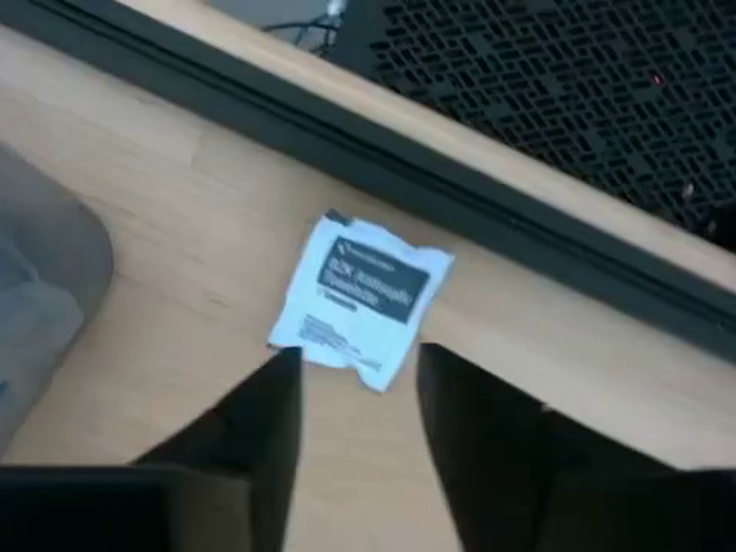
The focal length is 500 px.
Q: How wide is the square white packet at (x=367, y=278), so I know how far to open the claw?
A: 48 millimeters
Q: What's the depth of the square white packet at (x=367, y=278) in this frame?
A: 176 millimeters
